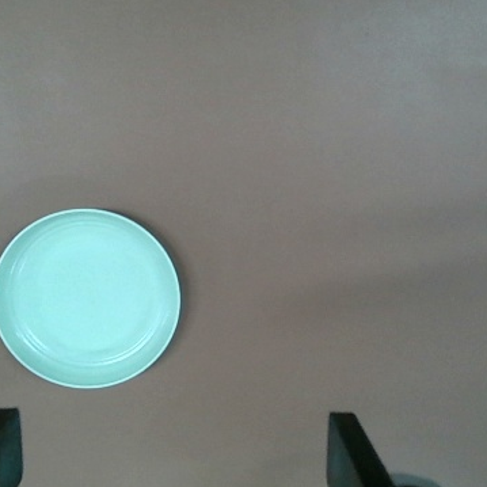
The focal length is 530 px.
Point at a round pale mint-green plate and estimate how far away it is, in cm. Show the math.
Position in the image: (84, 292)
Edges: (85, 209), (85, 387)
Apparent size = 387 - 209 = 178 px
Actual size ≈ 19.7 cm
Depth = focal length * actual size / apparent size = 530 * 19.7 / 178 = 58.7 cm
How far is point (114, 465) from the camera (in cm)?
61.9
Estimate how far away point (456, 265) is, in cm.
60.2
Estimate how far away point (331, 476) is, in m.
0.140
